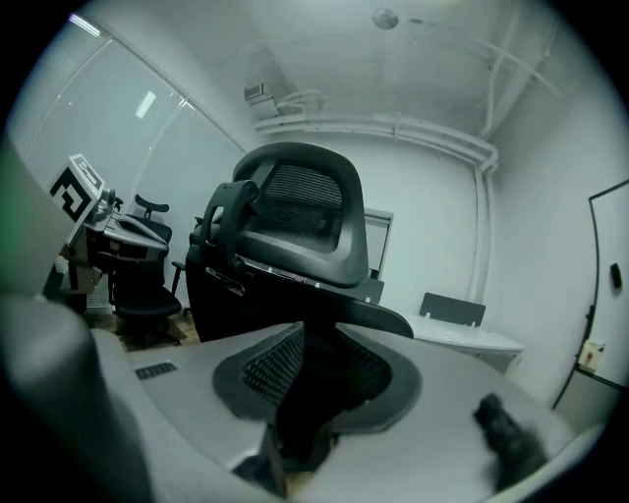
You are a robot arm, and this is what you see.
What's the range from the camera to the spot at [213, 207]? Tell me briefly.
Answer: About 16.4 cm.
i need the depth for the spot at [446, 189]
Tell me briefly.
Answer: 147.4 cm from the camera.
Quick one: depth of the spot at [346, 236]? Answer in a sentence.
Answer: Its depth is about 18.3 cm.
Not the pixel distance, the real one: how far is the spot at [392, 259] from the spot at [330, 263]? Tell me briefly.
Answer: Close to 162.3 cm.
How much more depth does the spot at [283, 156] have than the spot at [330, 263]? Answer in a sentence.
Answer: I'd say 3.7 cm.
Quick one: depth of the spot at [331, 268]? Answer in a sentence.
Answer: The spot at [331, 268] sits about 16.7 cm away.
